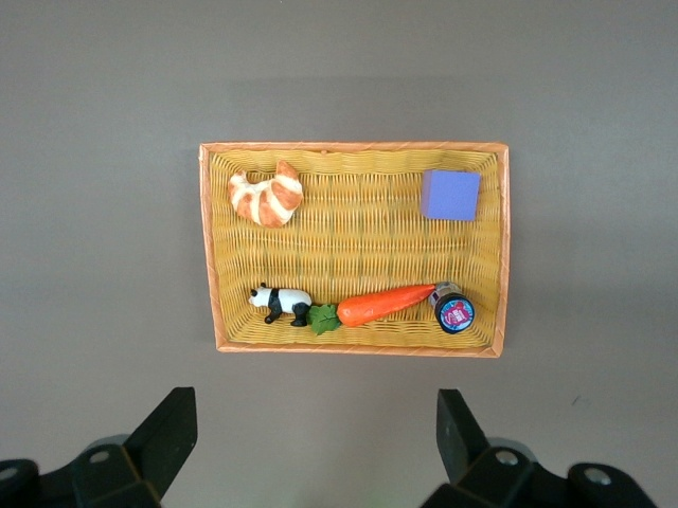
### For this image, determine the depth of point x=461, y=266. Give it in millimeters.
approx. 588 millimeters

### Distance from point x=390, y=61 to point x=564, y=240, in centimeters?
approx. 35.0 centimeters

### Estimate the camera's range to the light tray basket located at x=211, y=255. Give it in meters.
approx. 0.553 meters

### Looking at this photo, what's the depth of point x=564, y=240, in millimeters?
approx. 584 millimeters

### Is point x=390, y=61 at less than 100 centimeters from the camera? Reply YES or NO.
YES

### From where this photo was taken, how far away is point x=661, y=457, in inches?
approx. 25.0 inches

